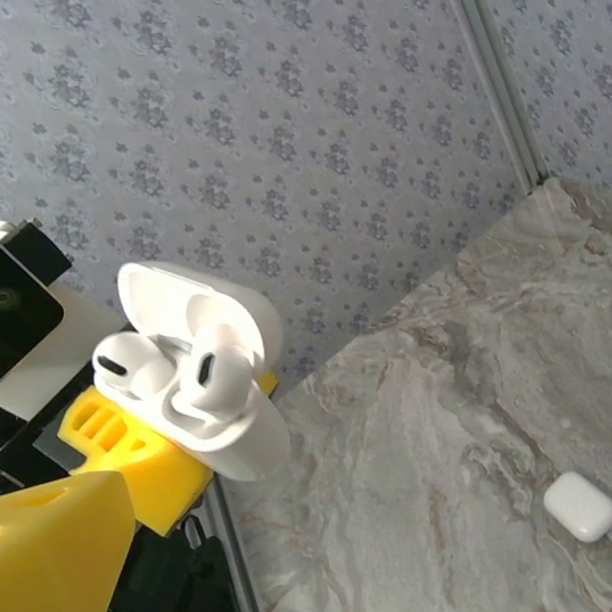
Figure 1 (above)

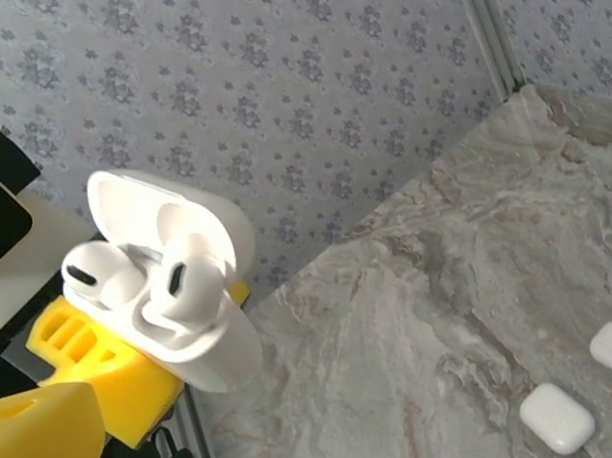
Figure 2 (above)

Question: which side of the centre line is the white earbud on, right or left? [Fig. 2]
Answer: Left

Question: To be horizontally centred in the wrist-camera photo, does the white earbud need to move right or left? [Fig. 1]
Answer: Right

